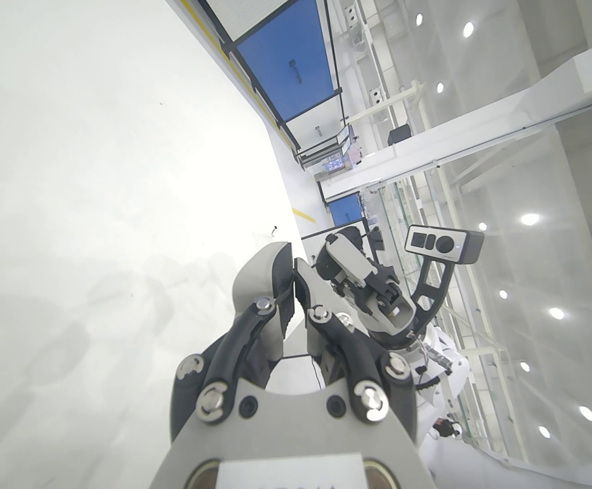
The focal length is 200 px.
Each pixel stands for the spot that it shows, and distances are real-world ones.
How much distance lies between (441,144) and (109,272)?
3.62m

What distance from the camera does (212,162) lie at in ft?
1.03

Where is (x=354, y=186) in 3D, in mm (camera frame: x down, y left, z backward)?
(-1005, -1021, -3297)

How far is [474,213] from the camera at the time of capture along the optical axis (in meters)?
3.50

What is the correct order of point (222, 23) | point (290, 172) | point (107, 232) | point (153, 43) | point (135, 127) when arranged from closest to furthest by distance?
point (107, 232) < point (135, 127) < point (153, 43) < point (222, 23) < point (290, 172)

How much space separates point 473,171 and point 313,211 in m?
2.76

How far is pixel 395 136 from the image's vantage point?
316.2 cm

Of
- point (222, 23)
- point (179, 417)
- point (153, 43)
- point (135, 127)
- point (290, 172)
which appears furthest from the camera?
point (290, 172)

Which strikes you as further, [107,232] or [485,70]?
[485,70]

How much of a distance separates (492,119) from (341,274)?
140.11 inches

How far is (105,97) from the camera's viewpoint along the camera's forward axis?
0.596 ft

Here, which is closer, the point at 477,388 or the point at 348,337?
the point at 348,337

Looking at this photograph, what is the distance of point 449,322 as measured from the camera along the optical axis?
4098 millimetres

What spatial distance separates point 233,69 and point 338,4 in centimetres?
366.1

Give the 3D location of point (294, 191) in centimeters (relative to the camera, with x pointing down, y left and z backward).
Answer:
(-66.9, -4.7, -236.5)

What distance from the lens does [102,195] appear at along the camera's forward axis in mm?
161

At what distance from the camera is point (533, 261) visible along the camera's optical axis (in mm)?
2840

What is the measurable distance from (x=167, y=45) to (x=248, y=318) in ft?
1.30

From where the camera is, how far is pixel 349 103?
153.63 inches

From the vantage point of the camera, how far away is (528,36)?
2.33m

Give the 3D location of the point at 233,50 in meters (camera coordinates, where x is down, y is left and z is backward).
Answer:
(-1.539, 0.443, -1.595)

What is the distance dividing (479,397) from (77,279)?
19.257ft

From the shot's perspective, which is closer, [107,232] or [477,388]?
[107,232]
